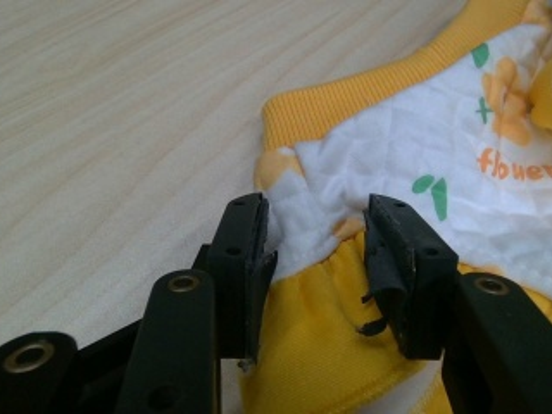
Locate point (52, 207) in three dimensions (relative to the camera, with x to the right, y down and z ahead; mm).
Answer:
(-75, 0, 126)

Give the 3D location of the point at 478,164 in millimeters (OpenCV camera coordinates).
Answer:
(64, -13, 117)

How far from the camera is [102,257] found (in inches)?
4.70

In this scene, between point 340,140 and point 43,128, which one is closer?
point 340,140

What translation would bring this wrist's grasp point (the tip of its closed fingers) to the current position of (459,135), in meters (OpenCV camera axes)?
(0.046, -0.030, 0.004)

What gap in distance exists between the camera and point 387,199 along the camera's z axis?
90 mm

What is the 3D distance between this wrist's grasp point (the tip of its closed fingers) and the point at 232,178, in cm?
3.8

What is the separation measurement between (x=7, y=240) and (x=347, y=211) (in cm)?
10.8

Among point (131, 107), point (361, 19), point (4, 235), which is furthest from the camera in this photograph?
point (361, 19)

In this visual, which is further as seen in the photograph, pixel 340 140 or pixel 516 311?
pixel 340 140

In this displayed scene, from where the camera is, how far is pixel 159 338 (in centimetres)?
5.6

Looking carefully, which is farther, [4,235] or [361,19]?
[361,19]

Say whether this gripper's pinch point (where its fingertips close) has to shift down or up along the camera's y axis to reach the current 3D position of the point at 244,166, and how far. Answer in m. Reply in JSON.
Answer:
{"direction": "up", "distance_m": 0.022}

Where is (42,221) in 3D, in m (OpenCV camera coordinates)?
(-0.077, 0.005, 0.124)

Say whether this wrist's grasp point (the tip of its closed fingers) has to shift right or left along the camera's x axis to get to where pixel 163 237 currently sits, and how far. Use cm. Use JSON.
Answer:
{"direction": "left", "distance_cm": 4.9}

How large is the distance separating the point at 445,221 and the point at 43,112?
0.476 ft

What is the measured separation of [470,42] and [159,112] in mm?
116

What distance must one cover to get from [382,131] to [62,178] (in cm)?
10.8

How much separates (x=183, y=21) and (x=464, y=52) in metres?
0.12

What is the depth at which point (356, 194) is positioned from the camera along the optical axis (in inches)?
3.73

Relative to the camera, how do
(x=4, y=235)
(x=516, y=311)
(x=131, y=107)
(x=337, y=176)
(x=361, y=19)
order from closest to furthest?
(x=516, y=311) → (x=337, y=176) → (x=4, y=235) → (x=131, y=107) → (x=361, y=19)

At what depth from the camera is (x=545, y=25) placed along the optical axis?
0.13m

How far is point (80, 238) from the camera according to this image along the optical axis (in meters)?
0.12

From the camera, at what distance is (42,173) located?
13.2 cm

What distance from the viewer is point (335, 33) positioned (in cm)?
16.2

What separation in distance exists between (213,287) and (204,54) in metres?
0.12

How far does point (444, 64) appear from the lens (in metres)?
0.13
